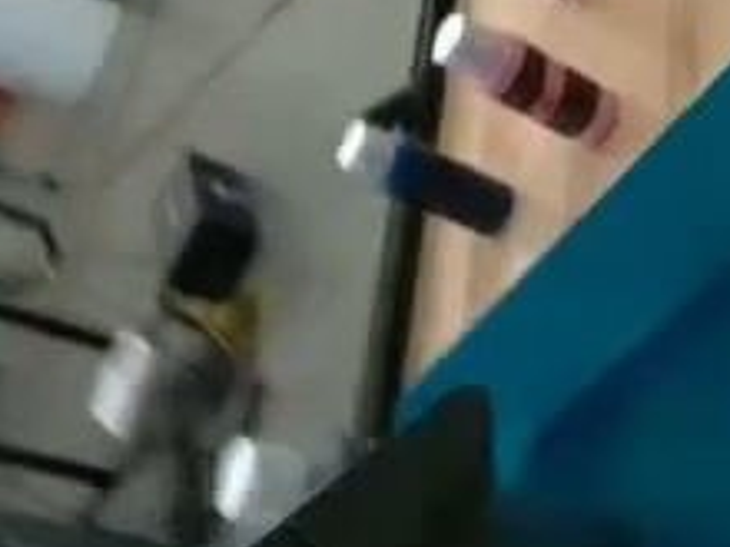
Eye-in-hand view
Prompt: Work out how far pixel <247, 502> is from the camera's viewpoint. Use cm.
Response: 37.8

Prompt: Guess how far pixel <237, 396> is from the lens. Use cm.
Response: 331.3

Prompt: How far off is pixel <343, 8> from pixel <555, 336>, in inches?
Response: 132.4

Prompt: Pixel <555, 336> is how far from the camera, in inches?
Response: 18.6

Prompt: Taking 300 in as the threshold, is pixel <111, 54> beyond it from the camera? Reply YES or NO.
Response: NO.

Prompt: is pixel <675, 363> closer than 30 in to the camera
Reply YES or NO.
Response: YES.

